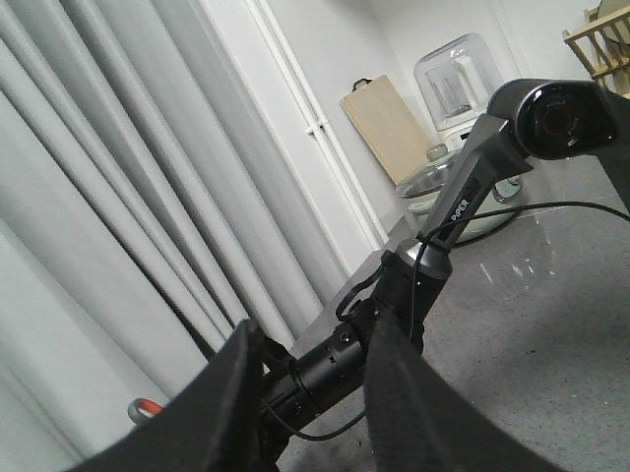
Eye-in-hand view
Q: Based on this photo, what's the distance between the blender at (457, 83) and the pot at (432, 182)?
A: It comes to 20.0 inches.
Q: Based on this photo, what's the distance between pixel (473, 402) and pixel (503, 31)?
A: It comes to 47.9 inches.
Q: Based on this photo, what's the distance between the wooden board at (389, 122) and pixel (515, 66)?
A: It comes to 16.7 inches.
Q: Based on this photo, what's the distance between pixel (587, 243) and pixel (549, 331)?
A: It comes to 8.9 inches.
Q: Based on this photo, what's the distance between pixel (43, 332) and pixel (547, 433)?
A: It comes to 24.4 inches.
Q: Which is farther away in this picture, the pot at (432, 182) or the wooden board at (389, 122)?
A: The wooden board is further away.
